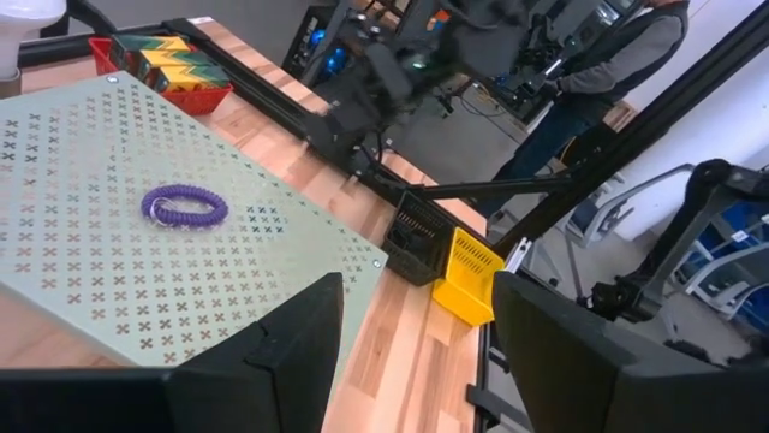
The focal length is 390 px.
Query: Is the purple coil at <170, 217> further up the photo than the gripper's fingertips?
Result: Yes.
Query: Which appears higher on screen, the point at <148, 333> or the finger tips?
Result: In the frame, the finger tips appear higher than the point at <148, 333>.
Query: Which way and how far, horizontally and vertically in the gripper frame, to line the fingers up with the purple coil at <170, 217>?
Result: The gripper should go 17.1 cm to the left and 4.0 cm down.
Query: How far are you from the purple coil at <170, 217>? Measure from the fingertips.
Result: About 24.6 cm from the purple coil at <170, 217>.
